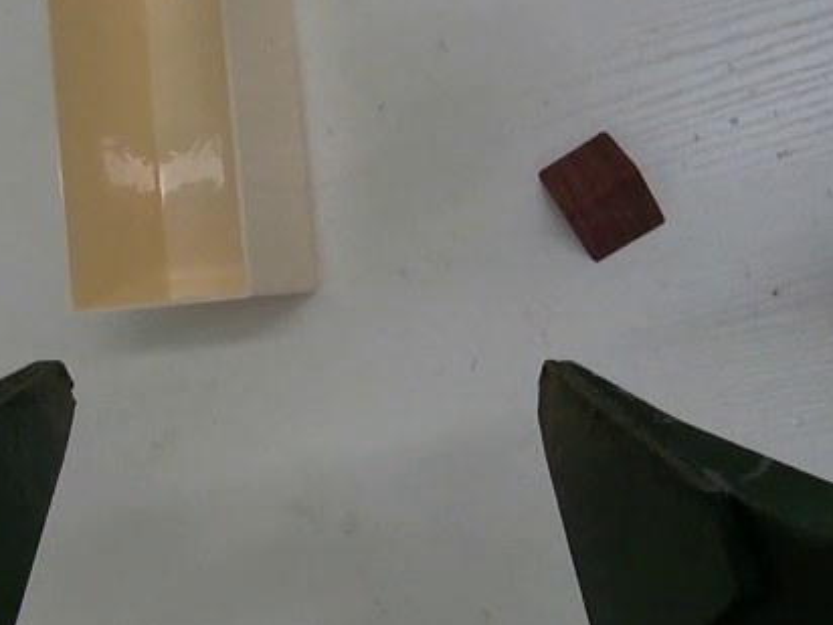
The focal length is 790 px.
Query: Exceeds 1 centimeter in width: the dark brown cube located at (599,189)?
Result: Yes
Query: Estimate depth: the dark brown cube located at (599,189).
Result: The distance between the lens and the dark brown cube located at (599,189) is 28.1 centimeters.
